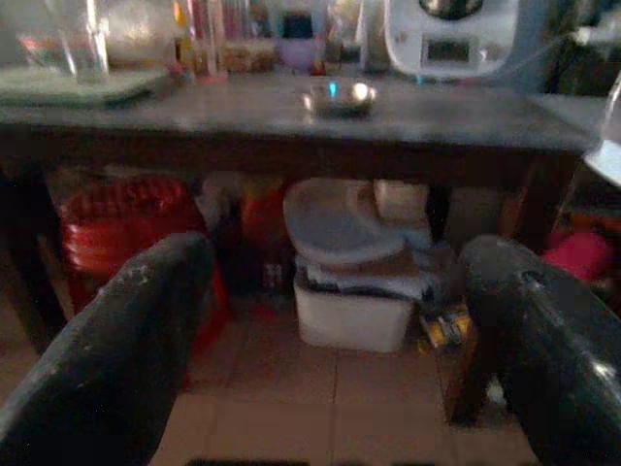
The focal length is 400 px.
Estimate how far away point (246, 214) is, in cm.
116.7
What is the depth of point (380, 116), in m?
0.635
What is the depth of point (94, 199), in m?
0.886
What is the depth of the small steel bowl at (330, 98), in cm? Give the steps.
Actual size ≈ 11.7 cm
Edges: (302, 98), (375, 98)
Size in pixels = 375 - 302 = 73 px
Depth = focal length × actual size / size in pixels = 400 × 11.7 / 73 = 64.1 cm
